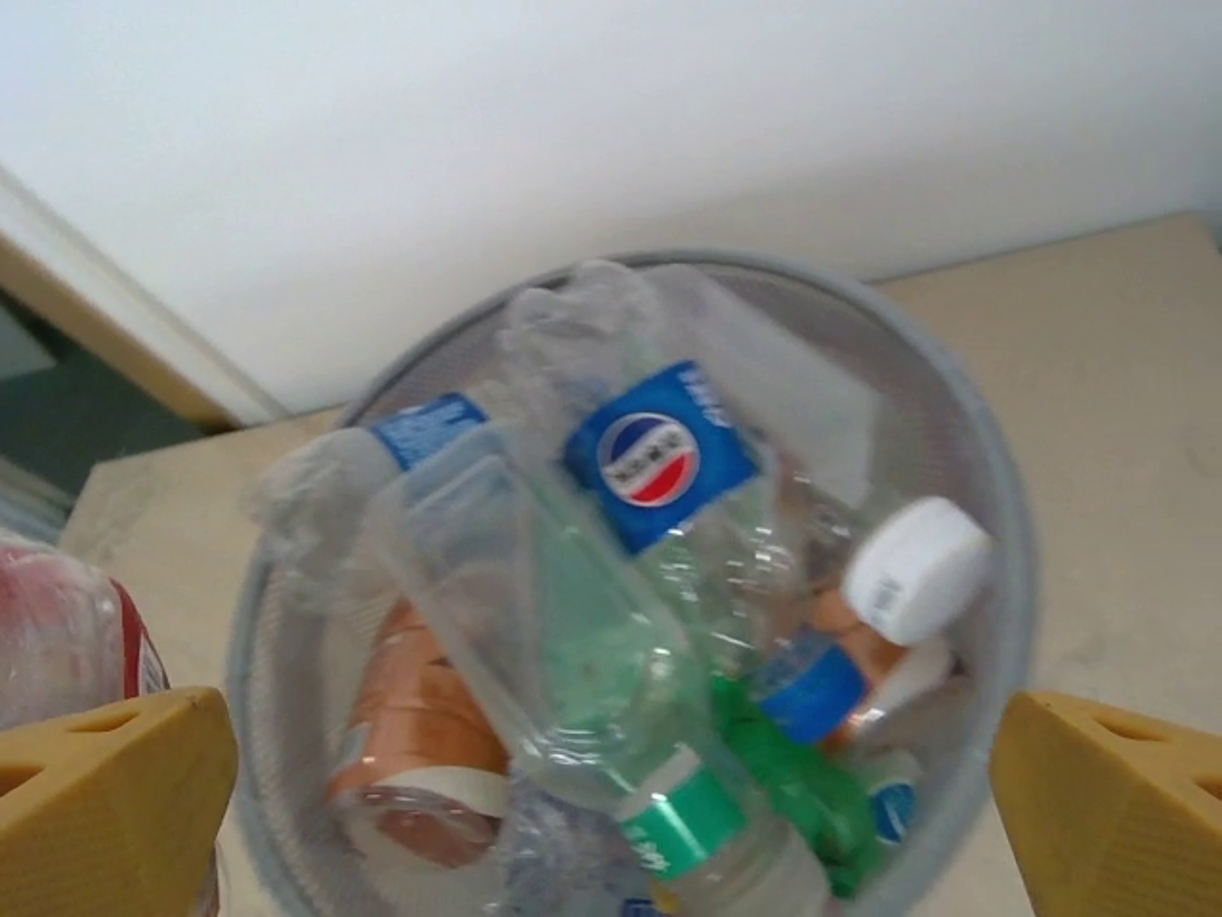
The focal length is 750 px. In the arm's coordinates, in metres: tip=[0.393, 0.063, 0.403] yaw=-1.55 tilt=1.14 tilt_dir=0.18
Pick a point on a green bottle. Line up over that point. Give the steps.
Green bottle: pixel (787, 788)
Spot straight below the gripper: (792, 879)
Error right in the picture ≈ 0.001 m
Error up in the picture ≈ 0.023 m
Picture right, in the arm's axes = (cos(yaw), sin(yaw)) = (cos(-1.55), sin(-1.55)) = (0.021, -1.000)
Picture up, in the arm's axes = (-sin(yaw), cos(yaw)) = (1.000, 0.021)
Move = error right × picture right + error up × picture up = 0.001 × (0.021, -1.000) + 0.023 × (1.000, 0.021) = (0.023, -0.001) m
Goal = tip + move = (0.393, 0.063) + (0.023, -0.001) = (0.416, 0.062) m
Length of the move = √(0.023² + (-0.001)²) = 0.023 m
Lined up already (within 0.02 m)? 0.023 ≥ 0.02, so no
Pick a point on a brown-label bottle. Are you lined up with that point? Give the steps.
Brown-label bottle: pixel (392, 736)
Spot straight below the gripper: (792, 879)
Error right in the picture ≈ -0.119 m
Error up in the picture ≈ 0.042 m
Picture right, in the arm's axes = (cos(yaw), sin(yaw)) = (cos(-1.55), sin(-1.55)) = (0.021, -1.000)
Picture up, in the arm's axes = (-sin(yaw), cos(yaw)) = (1.000, 0.021)
Move = error right × picture right + error up × picture up = -0.119 × (0.021, -1.000) + 0.042 × (1.000, 0.021) = (0.040, 0.120) m
Goal = tip + move = (0.393, 0.063) + (0.040, 0.120) = (0.433, 0.183) m
Length of the move = √(0.040² + 0.120²) = 0.126 m
Lined up (within 0.02 m)? 0.126 ≥ 0.02, so no
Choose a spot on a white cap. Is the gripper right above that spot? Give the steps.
White cap: pixel (921, 568)
Spot straight below the gripper: (792, 879)
Error right in the picture ≈ 0.049 m
Error up in the picture ≈ 0.065 m
Picture right, in the arm's axes = (cos(yaw), sin(yaw)) = (cos(-1.55), sin(-1.55)) = (0.021, -1.000)
Picture up, in the arm's axes = (-sin(yaw), cos(yaw)) = (1.000, 0.021)
Move = error right × picture right + error up × picture up = 0.049 × (0.021, -1.000) + 0.065 × (1.000, 0.021) = (0.066, -0.048) m
Goal = tip + move = (0.393, 0.063) + (0.066, -0.048) = (0.459, 0.015) m
Length of the move = √(0.066² + (-0.048)²) = 0.082 m
Lined up (within 0.02 m)? 0.082 ≥ 0.02, so no
